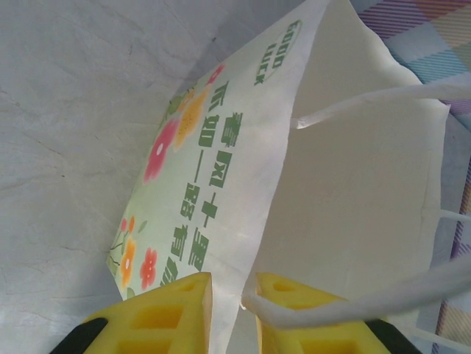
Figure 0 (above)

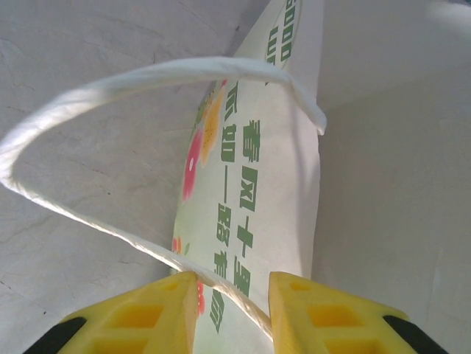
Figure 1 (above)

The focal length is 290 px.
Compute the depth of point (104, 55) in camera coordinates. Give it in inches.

I'd say 12.3 inches.

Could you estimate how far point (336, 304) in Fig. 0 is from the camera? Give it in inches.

Maybe 2.7 inches.

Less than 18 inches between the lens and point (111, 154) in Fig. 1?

Yes.

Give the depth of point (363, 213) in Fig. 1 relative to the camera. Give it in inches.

Roughly 8.9 inches.

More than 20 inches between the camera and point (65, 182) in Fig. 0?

No.

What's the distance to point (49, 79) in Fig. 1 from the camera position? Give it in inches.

Around 11.7 inches.

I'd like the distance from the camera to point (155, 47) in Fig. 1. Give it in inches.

It's roughly 13.0 inches from the lens.

